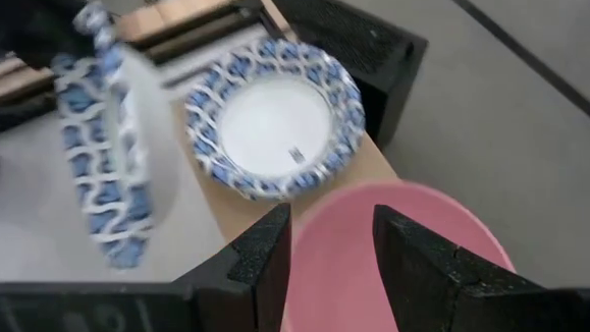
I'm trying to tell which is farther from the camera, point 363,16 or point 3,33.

point 363,16

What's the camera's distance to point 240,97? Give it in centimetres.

38

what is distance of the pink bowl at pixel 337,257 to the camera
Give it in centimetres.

25

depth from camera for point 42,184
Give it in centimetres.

58

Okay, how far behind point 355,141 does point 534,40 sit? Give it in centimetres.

134

